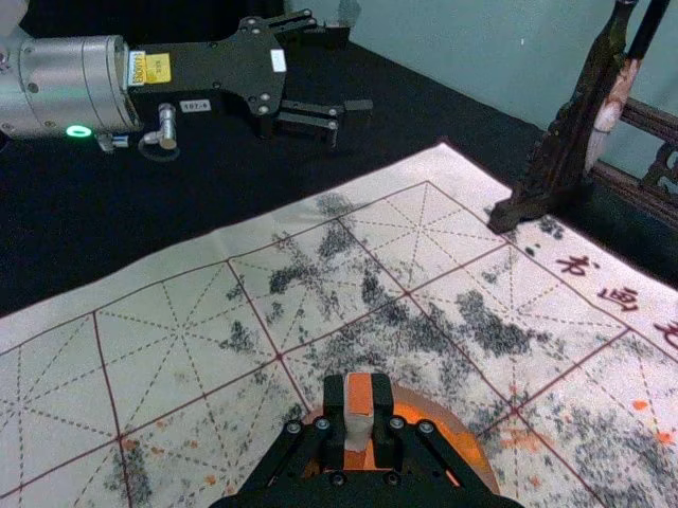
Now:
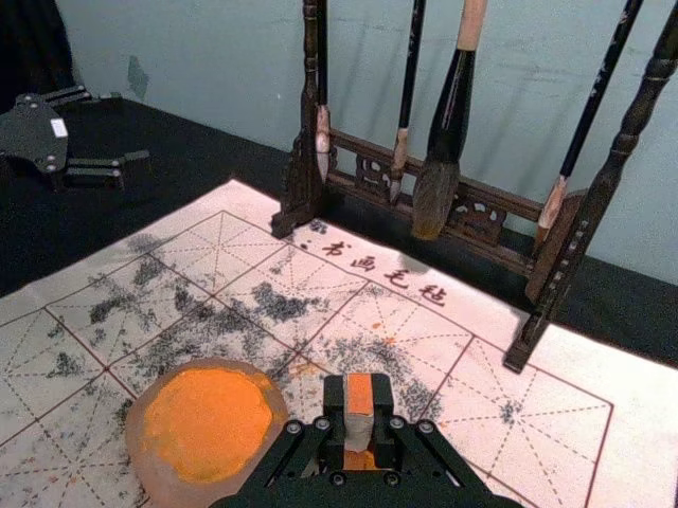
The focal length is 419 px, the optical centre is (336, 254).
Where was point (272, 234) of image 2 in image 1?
[488, 225]
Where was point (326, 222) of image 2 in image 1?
[563, 223]
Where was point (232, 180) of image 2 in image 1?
[442, 144]
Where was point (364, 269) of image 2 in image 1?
[621, 307]
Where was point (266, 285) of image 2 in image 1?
[476, 295]
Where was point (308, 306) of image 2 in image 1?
[533, 342]
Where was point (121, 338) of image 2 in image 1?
[298, 320]
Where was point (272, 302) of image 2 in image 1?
[483, 322]
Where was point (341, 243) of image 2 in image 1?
[585, 259]
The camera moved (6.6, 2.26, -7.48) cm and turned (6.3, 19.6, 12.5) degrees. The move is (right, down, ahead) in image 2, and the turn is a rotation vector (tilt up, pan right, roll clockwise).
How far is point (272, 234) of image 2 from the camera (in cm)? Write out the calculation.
In image 1: (488, 225)
Lens distortion: small
Corrected for the turn = (488, 225) rotated by (-6.3, -19.6, -12.5) degrees = (335, 256)
Shift in x = 335 - 272 = 63 px
Pixels from centre = 335 - 336 = -1 px
Depth = (focal length * move right - pixels from centre * move ahead) / shift = (419 * 6.6 - (-1) * (-7.48)) / 63 = (2765.4 - 7.48) / 63 = 2757.92 / 63 = 43.8 cm
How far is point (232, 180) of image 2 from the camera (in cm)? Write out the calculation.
In image 1: (442, 144)
Lens distortion: small
Corrected for the turn = (442, 144) rotated by (-6.3, -19.6, -12.5) degrees = (276, 190)
Shift in x = 276 - 232 = 44 px
Pixels from centre = 276 - 336 = -60 px
Depth = (focal length * move right - pixels from centre * move ahead) / shift = (419 * 6.6 - (-60) * (-7.48)) / 44 = (2765.4 - 448.8) / 44 = 2316.6 / 44 = 52.6 cm
